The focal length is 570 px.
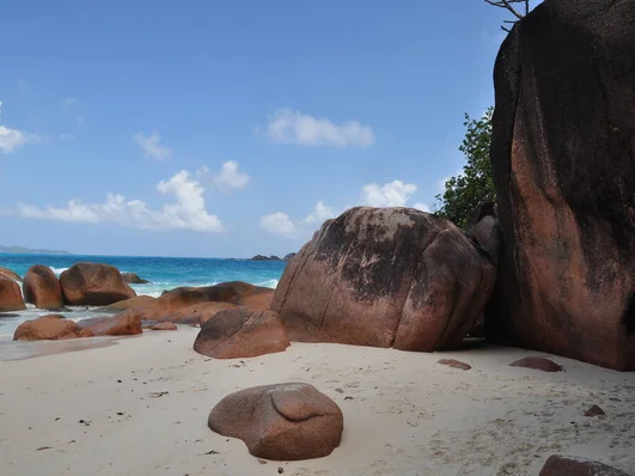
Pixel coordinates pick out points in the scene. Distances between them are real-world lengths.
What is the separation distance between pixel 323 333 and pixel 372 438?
13.5 feet

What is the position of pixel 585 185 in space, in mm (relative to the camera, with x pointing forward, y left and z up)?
(6839, -3246, 630)

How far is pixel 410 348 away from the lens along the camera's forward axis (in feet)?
25.7

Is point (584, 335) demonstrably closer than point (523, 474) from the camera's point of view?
No

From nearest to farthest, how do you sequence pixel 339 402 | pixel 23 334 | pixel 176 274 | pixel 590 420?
pixel 590 420 < pixel 339 402 < pixel 23 334 < pixel 176 274

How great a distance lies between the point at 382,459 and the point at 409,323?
385cm

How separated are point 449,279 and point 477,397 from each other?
2.62m

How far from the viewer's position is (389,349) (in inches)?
308

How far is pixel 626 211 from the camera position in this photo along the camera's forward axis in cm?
644

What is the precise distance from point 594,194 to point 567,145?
0.73 meters

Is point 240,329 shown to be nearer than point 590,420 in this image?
No

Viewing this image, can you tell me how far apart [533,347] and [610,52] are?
158 inches

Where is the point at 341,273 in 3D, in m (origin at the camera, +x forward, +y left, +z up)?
(8.78, -0.37, -0.55)

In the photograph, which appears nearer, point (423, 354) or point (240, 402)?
point (240, 402)

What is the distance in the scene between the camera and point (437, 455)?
4.15 m

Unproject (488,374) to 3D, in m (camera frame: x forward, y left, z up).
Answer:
(6.40, -1.94, -1.55)

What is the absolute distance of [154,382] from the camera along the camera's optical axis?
22.5ft

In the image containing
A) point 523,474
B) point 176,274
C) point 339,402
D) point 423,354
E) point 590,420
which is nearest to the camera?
point 523,474

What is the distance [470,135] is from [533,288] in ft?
25.5

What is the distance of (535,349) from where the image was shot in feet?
26.2

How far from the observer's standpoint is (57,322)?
11845 mm

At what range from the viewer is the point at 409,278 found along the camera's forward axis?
8186mm

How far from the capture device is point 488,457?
4007mm
